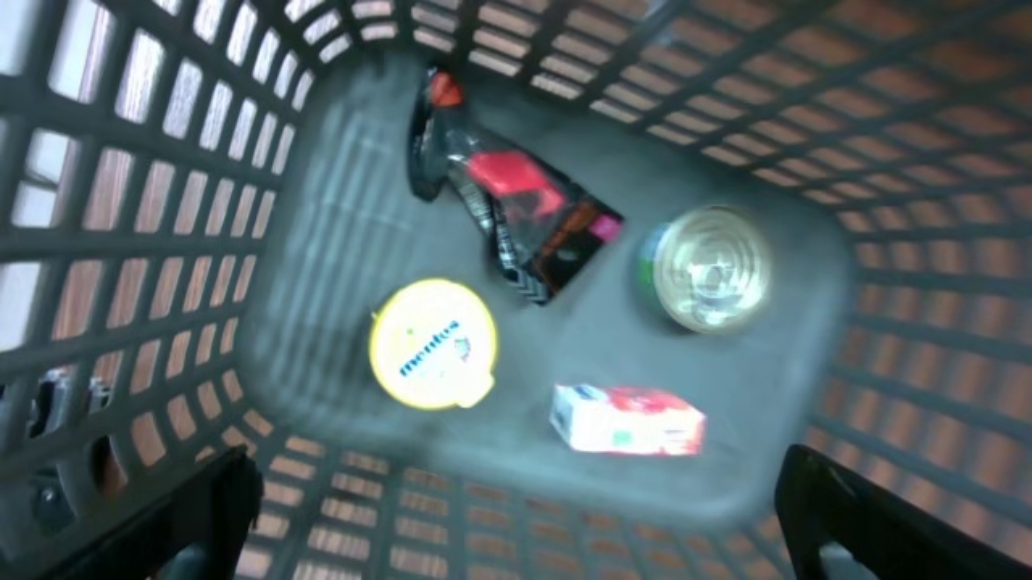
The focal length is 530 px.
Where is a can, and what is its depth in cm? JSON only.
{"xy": [710, 269], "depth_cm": 30.6}
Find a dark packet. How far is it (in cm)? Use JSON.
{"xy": [516, 202], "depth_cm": 28.9}
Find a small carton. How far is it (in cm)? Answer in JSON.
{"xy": [629, 419], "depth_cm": 28.4}
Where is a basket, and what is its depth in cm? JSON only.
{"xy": [903, 145], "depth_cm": 23.7}
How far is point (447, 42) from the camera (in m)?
0.271
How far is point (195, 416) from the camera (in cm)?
24.7
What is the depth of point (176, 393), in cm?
23.4
